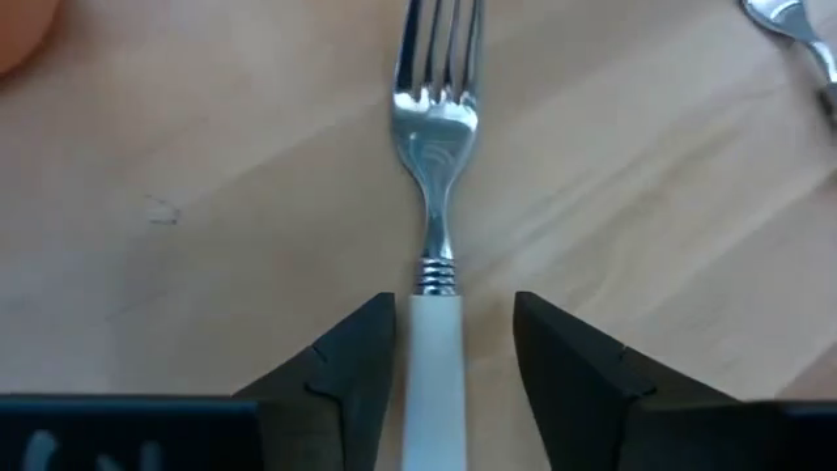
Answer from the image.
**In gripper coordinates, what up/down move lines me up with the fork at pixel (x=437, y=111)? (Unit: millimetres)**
up: 49mm

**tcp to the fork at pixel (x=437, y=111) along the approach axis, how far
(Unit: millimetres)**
23mm

